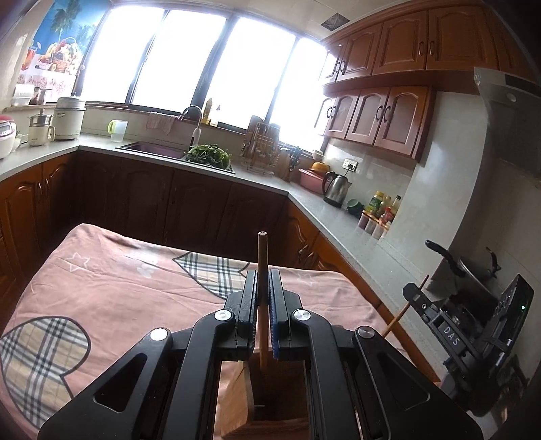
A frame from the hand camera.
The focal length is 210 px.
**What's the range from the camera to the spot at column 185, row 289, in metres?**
0.381 metres

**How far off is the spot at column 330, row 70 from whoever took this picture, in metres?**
1.312 metres

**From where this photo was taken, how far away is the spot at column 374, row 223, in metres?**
1.036 metres

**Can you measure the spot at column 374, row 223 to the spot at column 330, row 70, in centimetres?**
128.9 centimetres

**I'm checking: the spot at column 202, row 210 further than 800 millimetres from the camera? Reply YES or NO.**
YES

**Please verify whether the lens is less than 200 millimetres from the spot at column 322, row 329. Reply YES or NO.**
YES

